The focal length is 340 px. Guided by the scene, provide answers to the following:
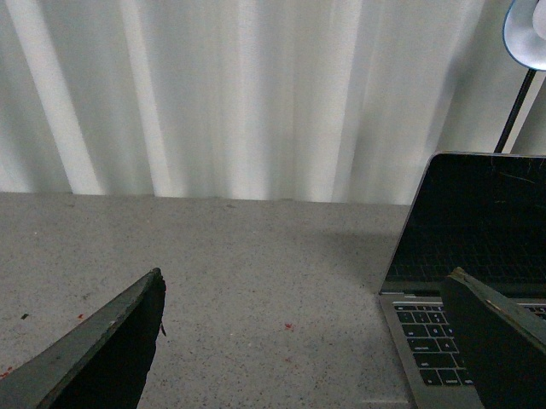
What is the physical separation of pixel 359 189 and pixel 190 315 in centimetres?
39.7

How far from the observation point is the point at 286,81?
540mm

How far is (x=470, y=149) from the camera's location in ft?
1.970

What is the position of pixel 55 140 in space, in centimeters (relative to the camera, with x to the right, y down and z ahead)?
(-38.2, -12.2, 59.2)

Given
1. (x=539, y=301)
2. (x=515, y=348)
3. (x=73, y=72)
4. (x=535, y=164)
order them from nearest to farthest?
(x=515, y=348)
(x=535, y=164)
(x=539, y=301)
(x=73, y=72)

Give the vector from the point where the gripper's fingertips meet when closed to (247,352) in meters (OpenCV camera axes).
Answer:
(-0.035, 0.131, 0.259)

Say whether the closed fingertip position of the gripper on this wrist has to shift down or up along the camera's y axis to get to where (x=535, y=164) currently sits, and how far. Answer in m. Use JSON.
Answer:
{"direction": "up", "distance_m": 0.063}

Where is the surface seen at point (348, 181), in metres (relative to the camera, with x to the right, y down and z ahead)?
(0.140, -0.052, 0.627)

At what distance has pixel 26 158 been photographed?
62.3 cm

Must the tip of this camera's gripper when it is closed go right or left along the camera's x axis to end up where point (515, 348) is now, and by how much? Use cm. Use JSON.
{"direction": "right", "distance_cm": 4.4}

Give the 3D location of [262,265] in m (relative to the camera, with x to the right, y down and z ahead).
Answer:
(-0.014, 0.079, 0.482)

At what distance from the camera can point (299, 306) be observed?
42.0cm

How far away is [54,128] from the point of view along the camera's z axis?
573 millimetres

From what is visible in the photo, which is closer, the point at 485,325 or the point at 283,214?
the point at 485,325

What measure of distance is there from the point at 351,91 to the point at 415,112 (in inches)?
4.77

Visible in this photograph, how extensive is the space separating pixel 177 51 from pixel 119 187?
29.0 cm

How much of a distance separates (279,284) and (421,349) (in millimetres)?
182

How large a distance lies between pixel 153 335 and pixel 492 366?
8.5 cm

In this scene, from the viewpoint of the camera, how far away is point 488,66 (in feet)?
1.730

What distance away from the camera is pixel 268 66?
0.521 meters

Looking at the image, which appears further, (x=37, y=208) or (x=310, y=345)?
(x=37, y=208)

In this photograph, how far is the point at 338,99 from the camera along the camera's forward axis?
533 millimetres

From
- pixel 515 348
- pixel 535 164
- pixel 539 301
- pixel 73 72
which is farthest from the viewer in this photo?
pixel 73 72

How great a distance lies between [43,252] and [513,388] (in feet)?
1.832

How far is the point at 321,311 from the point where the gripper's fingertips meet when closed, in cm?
33.4

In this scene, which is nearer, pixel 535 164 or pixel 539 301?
pixel 535 164

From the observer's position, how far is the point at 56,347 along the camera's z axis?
0.219 feet
